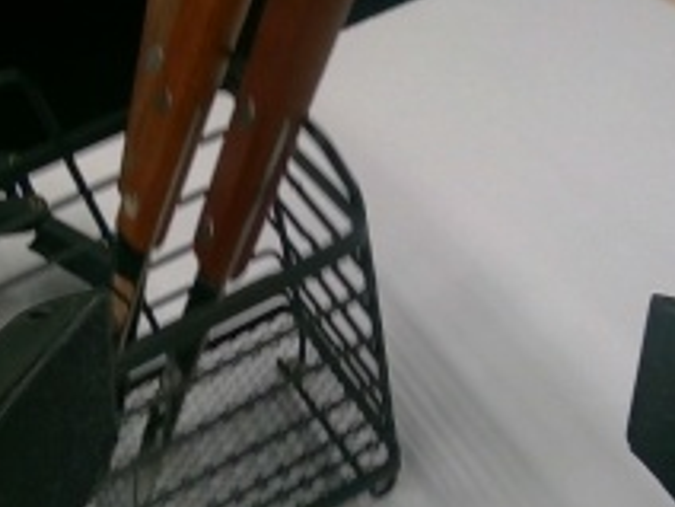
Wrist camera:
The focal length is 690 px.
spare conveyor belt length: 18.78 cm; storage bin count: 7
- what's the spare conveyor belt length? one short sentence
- The spare conveyor belt is 18.78 cm long.
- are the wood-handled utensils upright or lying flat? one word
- Upright
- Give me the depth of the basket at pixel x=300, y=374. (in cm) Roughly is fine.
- 26 cm
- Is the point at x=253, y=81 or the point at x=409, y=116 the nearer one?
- the point at x=253, y=81
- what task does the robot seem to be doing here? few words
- Handling utensils in a wire basket
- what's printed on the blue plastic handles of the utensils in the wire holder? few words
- Handles are brown wood, not blue plastic
